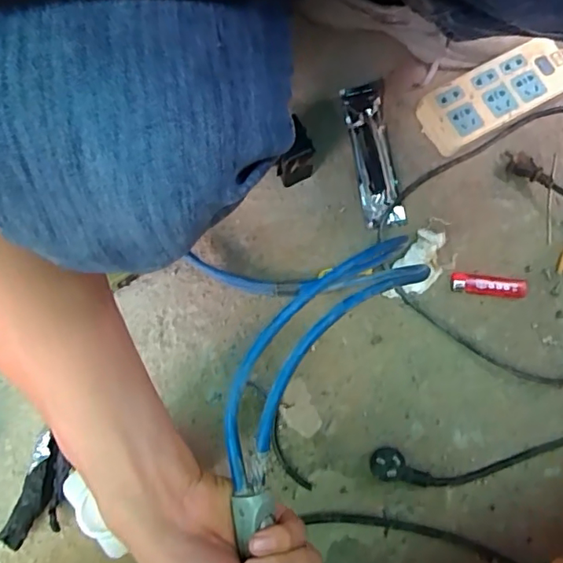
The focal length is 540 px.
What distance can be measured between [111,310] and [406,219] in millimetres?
377

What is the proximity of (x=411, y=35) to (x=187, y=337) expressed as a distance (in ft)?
1.43

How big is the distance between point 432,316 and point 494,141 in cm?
22.6

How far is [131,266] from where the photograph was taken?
0.26 meters

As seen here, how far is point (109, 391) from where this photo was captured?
348 millimetres

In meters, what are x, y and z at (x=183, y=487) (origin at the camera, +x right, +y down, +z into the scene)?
(-0.062, 0.130, 0.342)

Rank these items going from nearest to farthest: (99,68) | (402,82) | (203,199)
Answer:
1. (99,68)
2. (203,199)
3. (402,82)

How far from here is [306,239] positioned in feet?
2.06

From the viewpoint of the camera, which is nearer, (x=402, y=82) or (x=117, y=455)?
(x=117, y=455)

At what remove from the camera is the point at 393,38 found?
0.66 meters

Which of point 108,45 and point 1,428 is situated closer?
point 108,45

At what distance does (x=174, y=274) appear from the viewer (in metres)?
0.61

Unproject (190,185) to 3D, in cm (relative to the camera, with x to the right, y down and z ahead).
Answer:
(-3.6, -3.8, 21.7)

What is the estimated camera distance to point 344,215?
2.091ft

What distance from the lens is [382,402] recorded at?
1.935 feet

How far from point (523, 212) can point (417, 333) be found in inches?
7.77

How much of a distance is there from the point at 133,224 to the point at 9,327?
155 millimetres

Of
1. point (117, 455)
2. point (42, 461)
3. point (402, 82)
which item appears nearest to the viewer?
point (117, 455)

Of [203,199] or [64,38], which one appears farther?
[203,199]

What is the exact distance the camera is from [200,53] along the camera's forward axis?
21.7 cm

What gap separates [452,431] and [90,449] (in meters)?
0.40

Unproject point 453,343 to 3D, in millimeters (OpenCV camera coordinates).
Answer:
(192, 69, 606)

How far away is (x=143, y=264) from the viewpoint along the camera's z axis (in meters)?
0.26
